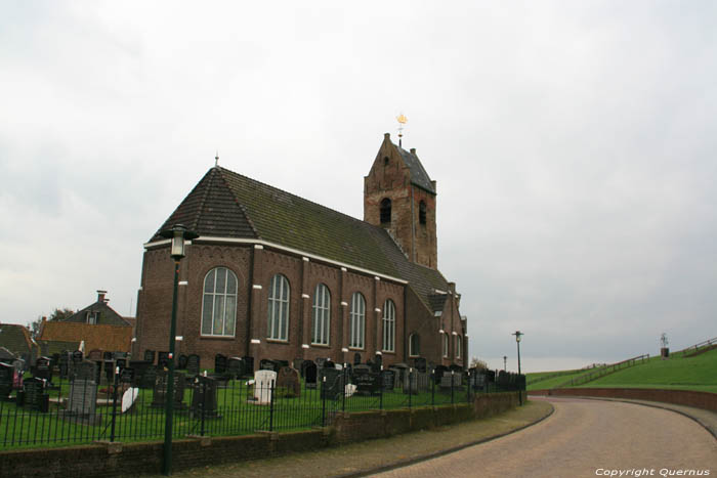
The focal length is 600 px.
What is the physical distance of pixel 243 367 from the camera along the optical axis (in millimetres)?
28438

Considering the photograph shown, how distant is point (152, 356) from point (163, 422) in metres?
16.5

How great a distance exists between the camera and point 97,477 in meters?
11.5

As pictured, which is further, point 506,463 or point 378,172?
point 378,172

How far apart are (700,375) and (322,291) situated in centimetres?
3577

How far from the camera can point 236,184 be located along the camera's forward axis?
122 feet

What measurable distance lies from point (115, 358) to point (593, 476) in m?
20.3

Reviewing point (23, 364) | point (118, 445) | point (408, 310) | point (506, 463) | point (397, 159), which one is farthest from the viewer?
point (397, 159)

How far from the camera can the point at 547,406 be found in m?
37.1

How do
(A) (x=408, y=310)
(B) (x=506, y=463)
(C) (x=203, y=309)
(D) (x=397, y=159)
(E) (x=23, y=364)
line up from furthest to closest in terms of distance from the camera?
(D) (x=397, y=159), (A) (x=408, y=310), (C) (x=203, y=309), (E) (x=23, y=364), (B) (x=506, y=463)

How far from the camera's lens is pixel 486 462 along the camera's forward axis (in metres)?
16.1

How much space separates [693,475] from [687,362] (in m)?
56.7

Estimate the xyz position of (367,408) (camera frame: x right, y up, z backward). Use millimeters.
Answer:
(283, -5535, -19578)

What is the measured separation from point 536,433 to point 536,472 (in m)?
9.19

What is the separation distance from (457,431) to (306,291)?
636 inches

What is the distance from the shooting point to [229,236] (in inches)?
1313

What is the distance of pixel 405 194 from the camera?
55312 mm

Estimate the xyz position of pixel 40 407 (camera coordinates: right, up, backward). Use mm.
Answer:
(-8023, -4263, -15172)

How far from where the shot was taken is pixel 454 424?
2469 cm

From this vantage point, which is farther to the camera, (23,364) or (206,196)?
(206,196)

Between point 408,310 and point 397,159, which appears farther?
point 397,159

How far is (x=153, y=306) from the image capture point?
33.7 m

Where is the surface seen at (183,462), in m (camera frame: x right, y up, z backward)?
(-3.79, -4.85, -13.06)
